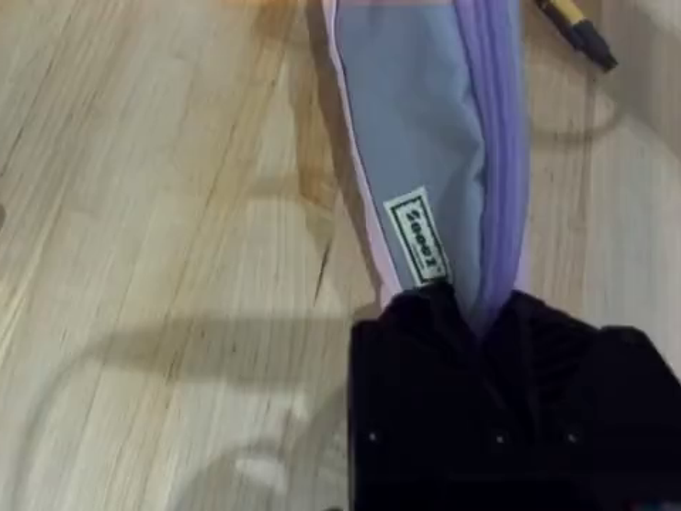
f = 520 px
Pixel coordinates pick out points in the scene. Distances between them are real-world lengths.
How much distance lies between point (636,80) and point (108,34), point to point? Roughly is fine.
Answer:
31 cm.
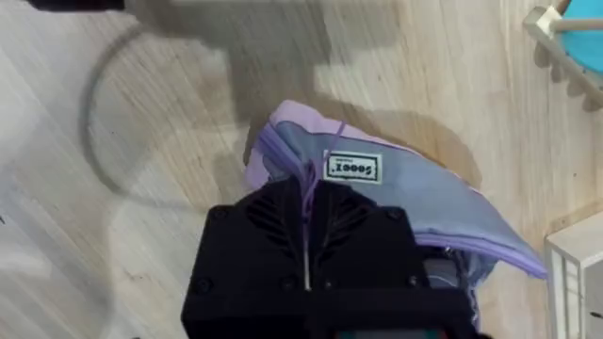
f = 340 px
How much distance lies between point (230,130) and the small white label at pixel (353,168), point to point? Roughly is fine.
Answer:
10 cm.
